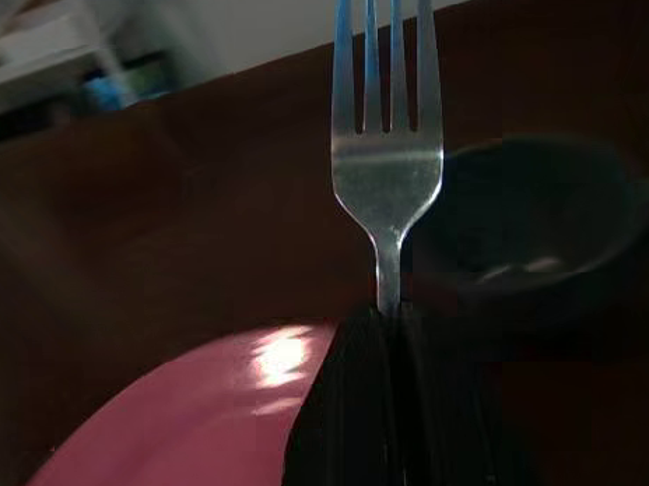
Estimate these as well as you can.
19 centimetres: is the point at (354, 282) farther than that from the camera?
yes

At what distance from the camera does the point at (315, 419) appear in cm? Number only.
7.6

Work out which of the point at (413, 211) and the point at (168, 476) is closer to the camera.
point at (413, 211)

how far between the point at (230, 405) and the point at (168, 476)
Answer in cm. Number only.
3.6

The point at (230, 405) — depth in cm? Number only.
24.3

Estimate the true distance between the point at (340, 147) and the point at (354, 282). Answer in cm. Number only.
16.6

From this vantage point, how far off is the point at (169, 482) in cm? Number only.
22.8

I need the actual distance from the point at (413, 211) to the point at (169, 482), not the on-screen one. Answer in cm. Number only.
17.3

